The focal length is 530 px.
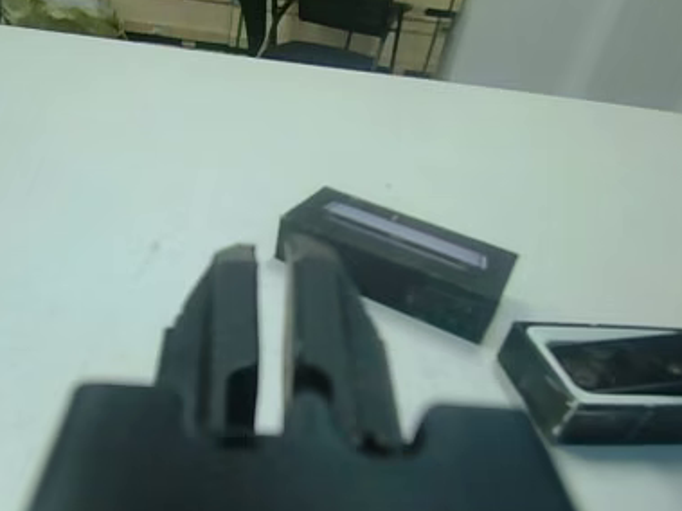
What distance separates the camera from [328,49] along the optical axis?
8.433 feet

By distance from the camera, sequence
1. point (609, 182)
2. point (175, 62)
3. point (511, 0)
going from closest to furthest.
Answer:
point (609, 182) < point (175, 62) < point (511, 0)

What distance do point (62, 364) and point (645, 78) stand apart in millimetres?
3141

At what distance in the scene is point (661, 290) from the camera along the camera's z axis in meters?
0.35

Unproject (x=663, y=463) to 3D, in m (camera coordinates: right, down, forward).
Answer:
(0.127, 0.083, 0.222)

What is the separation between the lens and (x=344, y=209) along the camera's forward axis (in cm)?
28.3

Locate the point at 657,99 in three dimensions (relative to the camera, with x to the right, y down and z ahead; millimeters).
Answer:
(1511, -742, 2826)

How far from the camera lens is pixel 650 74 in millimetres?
2779

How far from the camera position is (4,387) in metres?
0.18

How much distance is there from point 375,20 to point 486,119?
7.394 feet

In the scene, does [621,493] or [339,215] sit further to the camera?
[339,215]

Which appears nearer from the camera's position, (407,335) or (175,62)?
(407,335)

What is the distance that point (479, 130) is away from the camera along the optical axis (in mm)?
558

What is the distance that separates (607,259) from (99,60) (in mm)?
507

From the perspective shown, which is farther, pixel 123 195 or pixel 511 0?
pixel 511 0

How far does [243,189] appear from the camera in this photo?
357 mm

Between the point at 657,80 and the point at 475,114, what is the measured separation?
2639 millimetres

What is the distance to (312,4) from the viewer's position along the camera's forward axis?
8.477ft

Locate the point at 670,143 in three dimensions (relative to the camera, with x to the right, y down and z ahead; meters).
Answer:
(0.357, -0.121, 0.640)

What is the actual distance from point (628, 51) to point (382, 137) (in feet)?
8.97

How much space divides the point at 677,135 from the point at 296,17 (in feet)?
7.74

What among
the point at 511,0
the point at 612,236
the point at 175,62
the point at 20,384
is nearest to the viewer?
the point at 20,384

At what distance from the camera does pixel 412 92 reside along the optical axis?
64.0 centimetres
